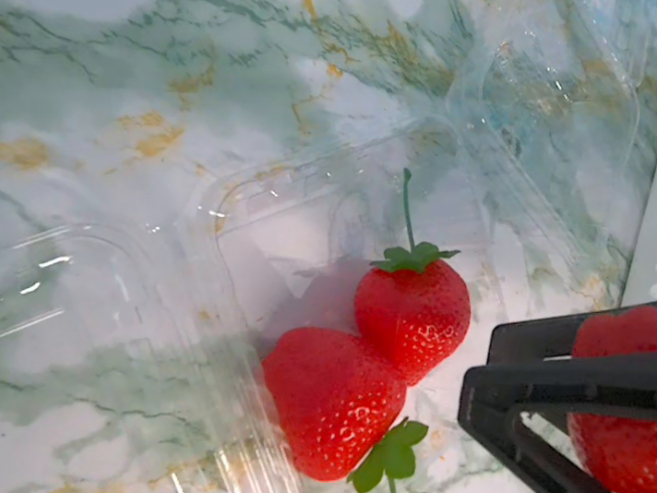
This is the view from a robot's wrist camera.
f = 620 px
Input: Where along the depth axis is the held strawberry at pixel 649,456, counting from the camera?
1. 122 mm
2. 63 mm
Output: 1
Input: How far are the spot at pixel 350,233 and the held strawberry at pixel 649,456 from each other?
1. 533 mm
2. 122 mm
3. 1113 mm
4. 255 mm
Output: 2
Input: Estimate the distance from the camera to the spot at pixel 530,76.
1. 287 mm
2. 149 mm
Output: 1
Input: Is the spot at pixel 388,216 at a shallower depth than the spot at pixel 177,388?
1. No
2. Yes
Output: 1
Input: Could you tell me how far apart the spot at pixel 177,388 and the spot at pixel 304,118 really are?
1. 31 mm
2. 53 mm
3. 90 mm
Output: 3
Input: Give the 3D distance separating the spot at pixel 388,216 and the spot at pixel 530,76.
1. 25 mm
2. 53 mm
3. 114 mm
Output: 3
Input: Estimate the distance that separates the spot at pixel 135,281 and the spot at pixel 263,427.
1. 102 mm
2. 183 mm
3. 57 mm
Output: 3
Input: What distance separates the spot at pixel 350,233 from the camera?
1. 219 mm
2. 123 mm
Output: 1
